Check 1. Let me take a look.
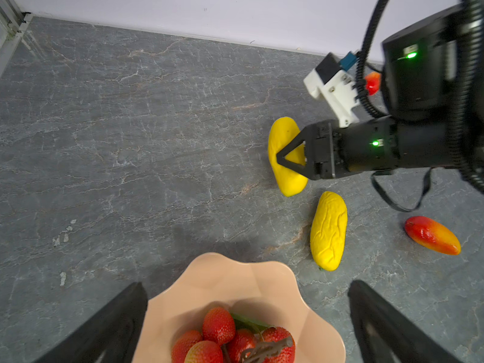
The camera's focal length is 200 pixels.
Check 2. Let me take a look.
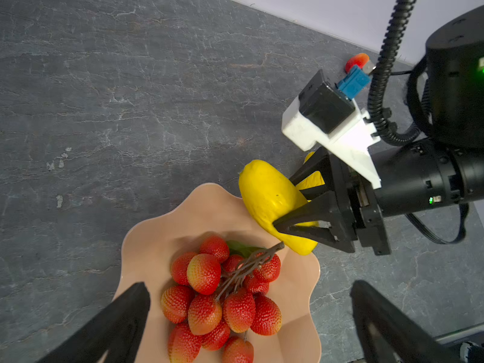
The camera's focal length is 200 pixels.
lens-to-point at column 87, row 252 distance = 259 mm.
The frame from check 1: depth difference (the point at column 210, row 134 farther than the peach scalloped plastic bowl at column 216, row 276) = 133 mm.
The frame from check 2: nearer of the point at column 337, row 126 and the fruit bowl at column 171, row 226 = The point at column 337, row 126.
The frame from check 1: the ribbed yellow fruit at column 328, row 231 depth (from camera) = 308 mm.
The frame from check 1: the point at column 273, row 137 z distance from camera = 327 mm.
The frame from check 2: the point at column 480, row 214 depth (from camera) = 554 mm.
